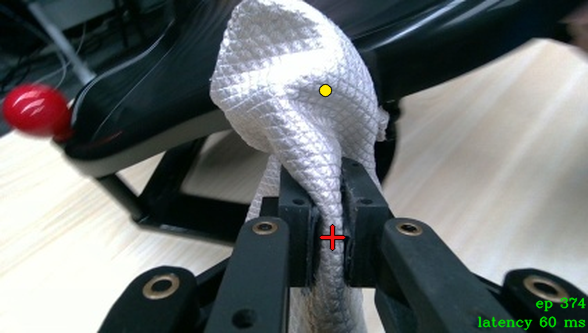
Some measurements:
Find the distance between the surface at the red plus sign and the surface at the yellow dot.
41 mm
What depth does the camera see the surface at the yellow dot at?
85 mm
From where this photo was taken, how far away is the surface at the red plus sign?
82 mm
